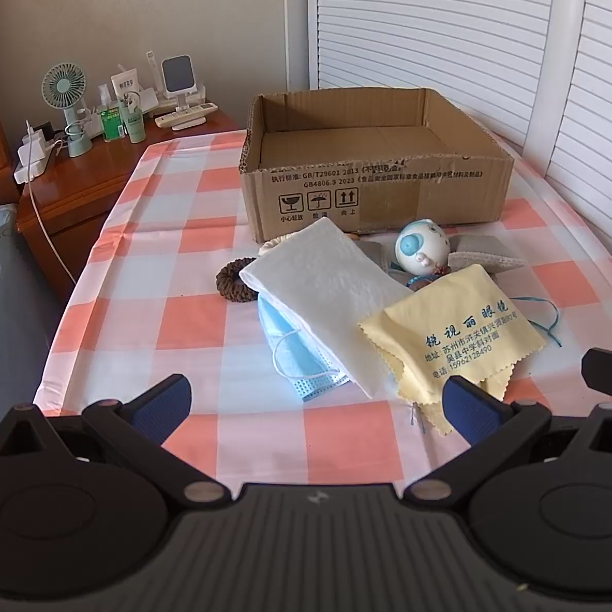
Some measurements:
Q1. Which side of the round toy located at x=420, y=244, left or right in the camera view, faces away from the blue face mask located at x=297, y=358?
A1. right

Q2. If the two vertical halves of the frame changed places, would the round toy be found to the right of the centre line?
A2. no

